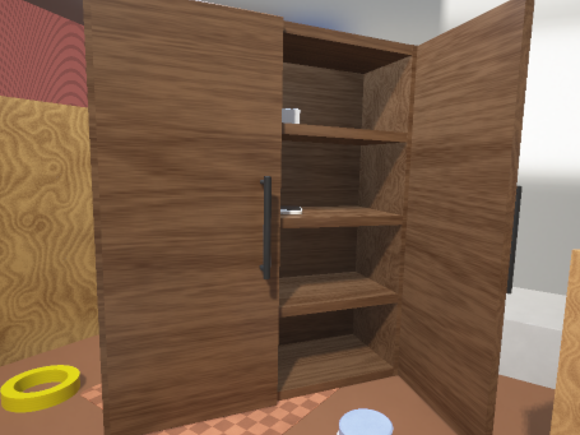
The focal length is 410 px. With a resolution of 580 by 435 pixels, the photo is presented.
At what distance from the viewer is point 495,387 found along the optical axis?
0.530m

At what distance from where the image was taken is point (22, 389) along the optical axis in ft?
2.476

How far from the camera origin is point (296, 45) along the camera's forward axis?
690mm

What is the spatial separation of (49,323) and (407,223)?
0.821 meters

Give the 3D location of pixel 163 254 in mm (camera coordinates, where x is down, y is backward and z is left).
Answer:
(52, -599, 175)

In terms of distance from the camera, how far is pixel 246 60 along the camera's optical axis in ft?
1.972

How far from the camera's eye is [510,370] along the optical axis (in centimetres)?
144.7

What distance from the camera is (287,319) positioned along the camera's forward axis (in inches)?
34.66

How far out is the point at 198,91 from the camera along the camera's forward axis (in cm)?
58.6

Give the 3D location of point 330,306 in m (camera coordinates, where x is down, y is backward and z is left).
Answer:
(0.157, -0.712, -0.073)

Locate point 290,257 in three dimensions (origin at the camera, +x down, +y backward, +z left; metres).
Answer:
(0.083, -0.864, -0.003)

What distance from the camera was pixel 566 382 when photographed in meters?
0.356

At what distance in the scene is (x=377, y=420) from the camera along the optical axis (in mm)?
481
